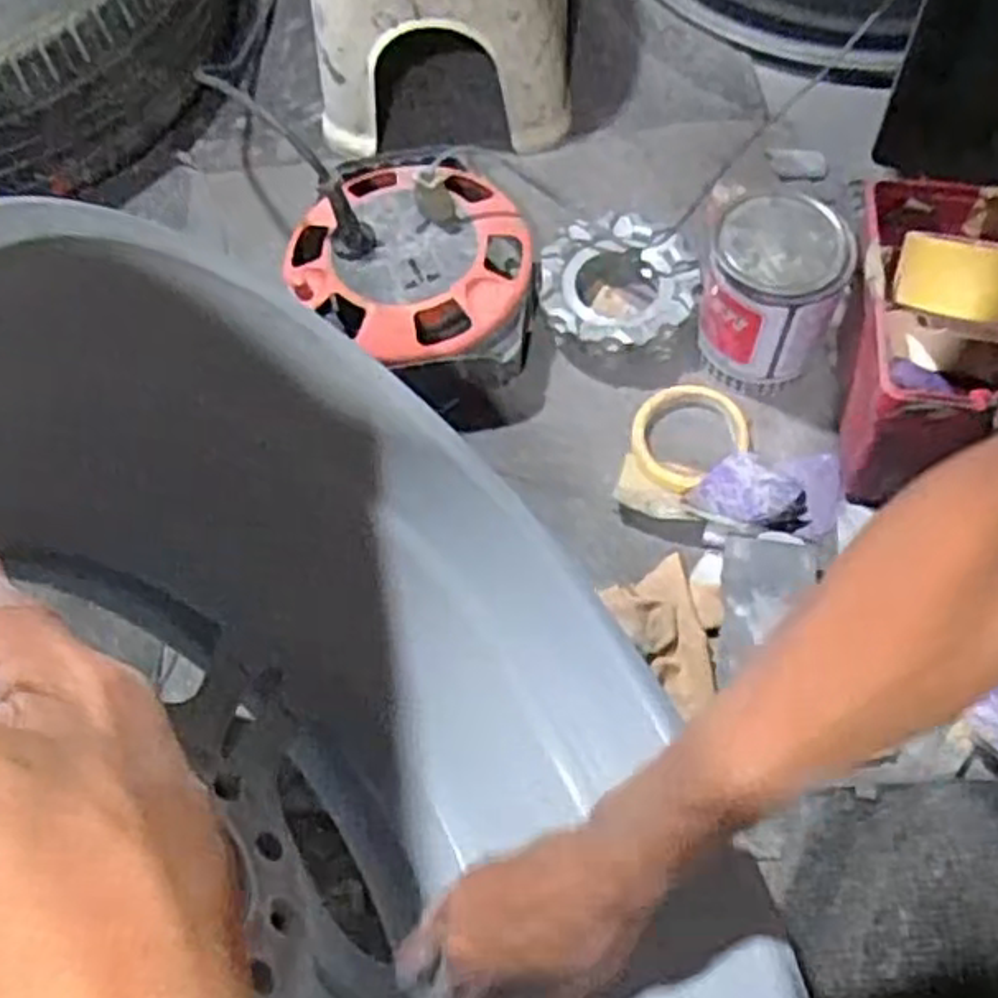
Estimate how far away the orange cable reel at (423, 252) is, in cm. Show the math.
Edges: (281, 264), (535, 264)
True span ≈ 21.7 cm
Span in the image = 535 − 281 = 254 px
Focal length ≈ 980 px
Distance = focal length × true span / span in the image = 980 × 21.7 / 254 = 83.7 cm
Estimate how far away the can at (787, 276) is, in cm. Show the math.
Edges: (776, 189), (776, 390)
True span ≈ 15.5 cm
Span in the image = 390 − 189 = 201 px
Distance = focal length × true span / span in the image = 980 × 15.5 / 201 = 75.6 cm
